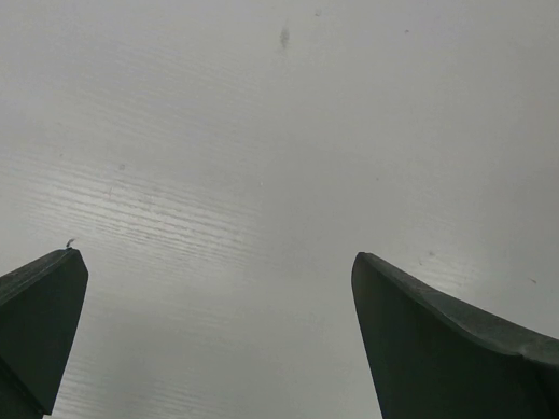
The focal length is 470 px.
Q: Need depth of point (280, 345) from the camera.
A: 31.8 cm
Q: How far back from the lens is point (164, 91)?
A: 31.7 cm
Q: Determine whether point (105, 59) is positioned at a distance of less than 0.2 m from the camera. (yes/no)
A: No
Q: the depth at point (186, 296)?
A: 30.3 cm
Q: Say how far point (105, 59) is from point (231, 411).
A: 25.0 cm
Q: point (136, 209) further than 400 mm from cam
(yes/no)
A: No
